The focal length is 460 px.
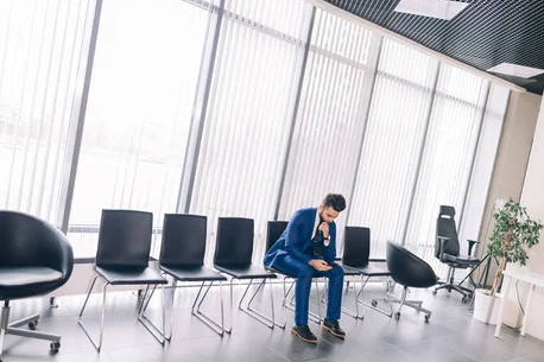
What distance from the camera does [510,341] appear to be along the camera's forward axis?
5164 millimetres

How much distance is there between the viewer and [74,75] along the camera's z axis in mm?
3968

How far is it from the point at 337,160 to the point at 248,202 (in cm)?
147

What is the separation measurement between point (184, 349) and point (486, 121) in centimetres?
664

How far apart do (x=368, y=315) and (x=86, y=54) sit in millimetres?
4006

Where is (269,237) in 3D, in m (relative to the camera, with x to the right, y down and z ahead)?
(-0.03, 0.62, 4.94)

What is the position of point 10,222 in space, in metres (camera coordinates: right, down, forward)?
(-1.94, 0.31, 3.42)

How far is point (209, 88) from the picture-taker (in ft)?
15.7

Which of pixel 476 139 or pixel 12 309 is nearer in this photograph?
pixel 12 309

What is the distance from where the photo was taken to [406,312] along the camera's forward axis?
18.4ft

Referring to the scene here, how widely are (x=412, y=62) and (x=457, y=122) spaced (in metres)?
1.51

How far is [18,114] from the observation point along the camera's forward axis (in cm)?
370

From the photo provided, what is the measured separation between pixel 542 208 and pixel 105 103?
5.18 metres

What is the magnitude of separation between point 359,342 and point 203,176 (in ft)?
7.55

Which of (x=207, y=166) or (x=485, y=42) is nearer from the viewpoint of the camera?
(x=207, y=166)

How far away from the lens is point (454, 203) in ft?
25.6

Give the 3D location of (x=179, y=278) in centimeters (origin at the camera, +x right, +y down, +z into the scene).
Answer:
(-76, 80, 375)

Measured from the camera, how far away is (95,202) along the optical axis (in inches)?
168

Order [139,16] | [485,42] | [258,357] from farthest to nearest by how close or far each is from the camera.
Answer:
[485,42] → [139,16] → [258,357]

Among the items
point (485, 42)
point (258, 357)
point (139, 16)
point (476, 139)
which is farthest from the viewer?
point (476, 139)

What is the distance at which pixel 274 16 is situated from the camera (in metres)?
5.18

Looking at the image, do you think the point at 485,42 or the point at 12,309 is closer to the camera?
the point at 12,309

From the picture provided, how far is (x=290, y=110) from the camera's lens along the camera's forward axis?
550 centimetres
